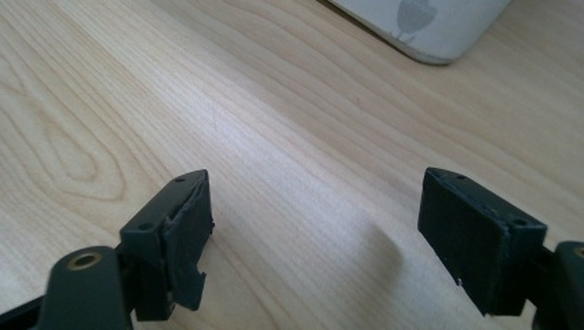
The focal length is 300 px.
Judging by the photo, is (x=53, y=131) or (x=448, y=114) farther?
(x=448, y=114)

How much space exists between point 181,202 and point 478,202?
71mm

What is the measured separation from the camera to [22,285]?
0.092 metres

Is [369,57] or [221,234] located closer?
[221,234]

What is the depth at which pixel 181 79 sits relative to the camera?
139 millimetres

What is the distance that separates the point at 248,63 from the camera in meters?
0.148

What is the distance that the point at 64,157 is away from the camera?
0.372 ft

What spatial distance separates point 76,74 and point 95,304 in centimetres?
12.2

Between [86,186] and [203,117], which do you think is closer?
[86,186]

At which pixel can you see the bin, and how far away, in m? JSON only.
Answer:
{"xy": [420, 26], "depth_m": 0.150}

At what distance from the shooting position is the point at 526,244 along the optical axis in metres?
0.061

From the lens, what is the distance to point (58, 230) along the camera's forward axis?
0.101m

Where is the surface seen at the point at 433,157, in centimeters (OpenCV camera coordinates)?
(6.4, -0.3, 13.5)

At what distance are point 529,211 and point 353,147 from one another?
81mm

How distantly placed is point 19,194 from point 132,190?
0.122 ft

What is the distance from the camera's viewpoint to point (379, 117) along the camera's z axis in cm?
14.2

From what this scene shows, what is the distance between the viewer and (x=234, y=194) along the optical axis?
0.377ft

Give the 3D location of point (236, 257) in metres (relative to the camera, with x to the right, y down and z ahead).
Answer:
(-0.019, 0.032, 0.104)
